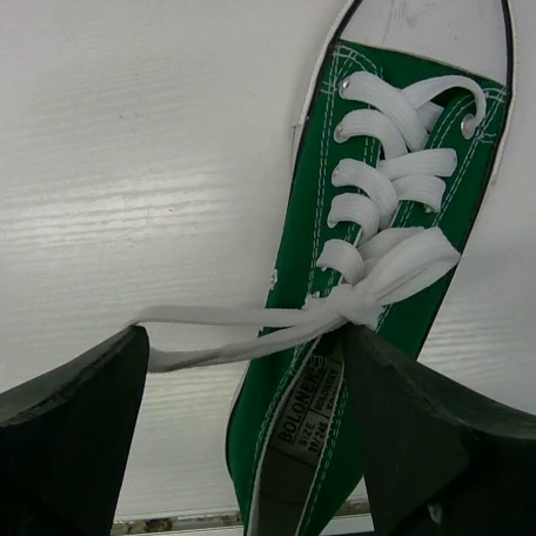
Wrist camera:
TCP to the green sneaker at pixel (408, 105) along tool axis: 75mm
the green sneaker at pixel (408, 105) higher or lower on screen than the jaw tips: higher
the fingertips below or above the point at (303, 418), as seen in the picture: above
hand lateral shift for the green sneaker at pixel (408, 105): right: 59mm
